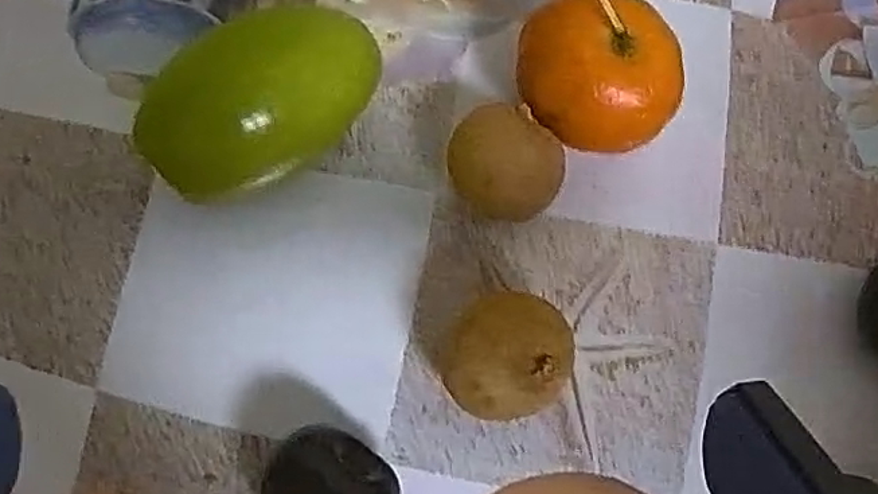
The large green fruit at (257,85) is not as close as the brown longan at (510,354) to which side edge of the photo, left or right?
Right
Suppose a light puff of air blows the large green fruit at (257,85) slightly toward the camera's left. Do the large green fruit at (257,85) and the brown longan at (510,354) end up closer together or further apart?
Further apart
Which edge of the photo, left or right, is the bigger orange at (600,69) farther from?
Left
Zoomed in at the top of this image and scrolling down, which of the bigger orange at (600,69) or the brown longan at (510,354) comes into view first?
The bigger orange
